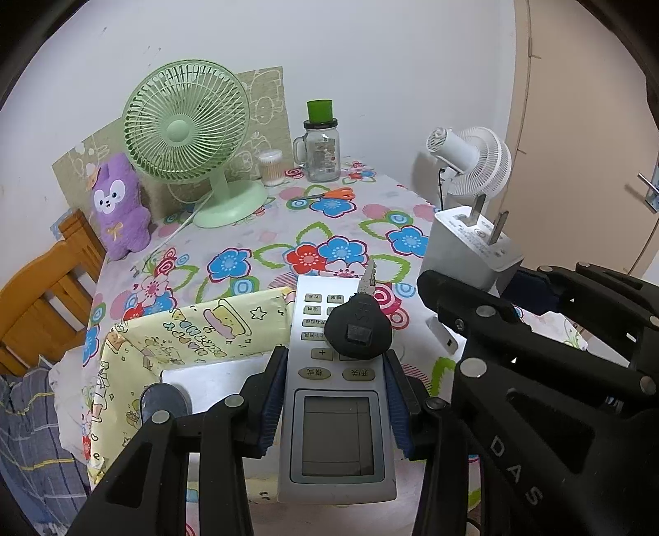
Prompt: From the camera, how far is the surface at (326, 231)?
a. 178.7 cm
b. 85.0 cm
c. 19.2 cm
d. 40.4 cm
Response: d

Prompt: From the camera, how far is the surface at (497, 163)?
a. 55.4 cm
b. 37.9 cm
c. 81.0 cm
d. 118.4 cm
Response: a

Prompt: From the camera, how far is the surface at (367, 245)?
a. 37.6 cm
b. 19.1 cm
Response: a

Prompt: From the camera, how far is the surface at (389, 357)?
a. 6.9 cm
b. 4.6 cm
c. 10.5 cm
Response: c

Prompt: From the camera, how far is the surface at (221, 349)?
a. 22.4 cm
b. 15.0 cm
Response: a

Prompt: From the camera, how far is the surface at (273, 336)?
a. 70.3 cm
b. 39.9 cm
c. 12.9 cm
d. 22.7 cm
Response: d

